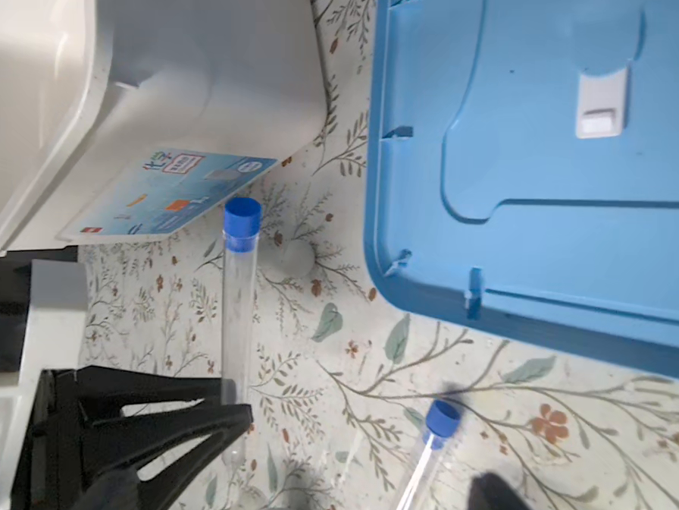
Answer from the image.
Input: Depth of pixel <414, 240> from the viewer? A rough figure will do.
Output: 30 centimeters
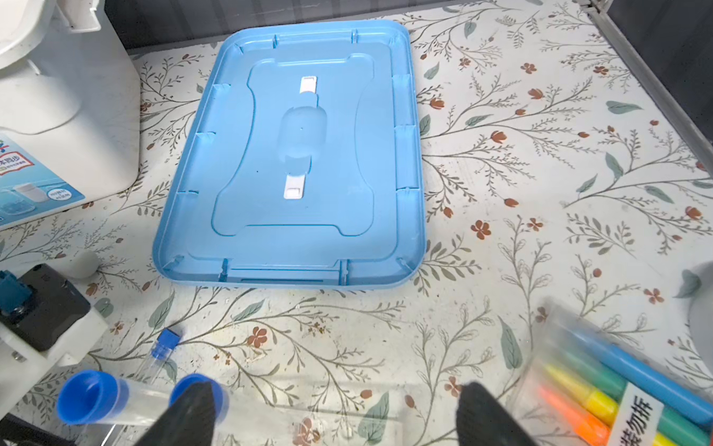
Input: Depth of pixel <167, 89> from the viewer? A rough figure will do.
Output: 44 centimeters
